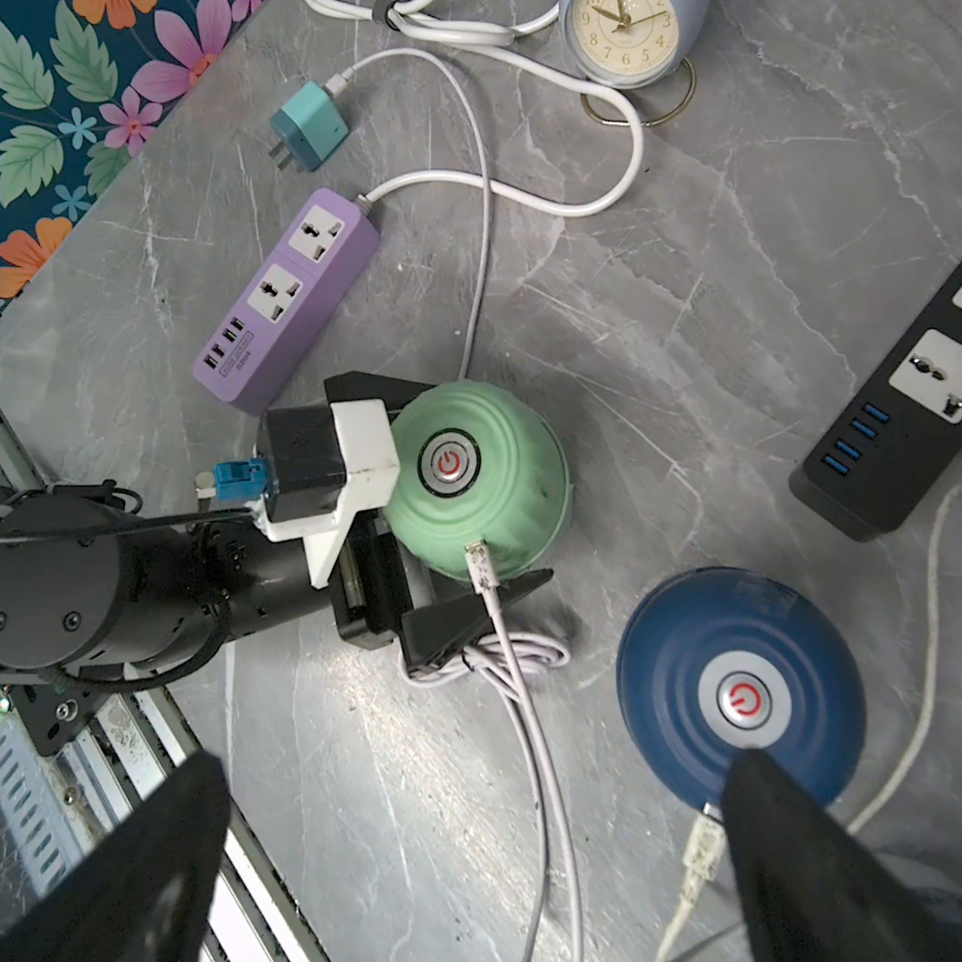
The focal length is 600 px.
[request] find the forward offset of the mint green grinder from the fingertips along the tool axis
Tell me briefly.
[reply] Around 0.171 m forward.
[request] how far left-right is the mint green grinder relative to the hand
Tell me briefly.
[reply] Looks like 0.011 m to the right.
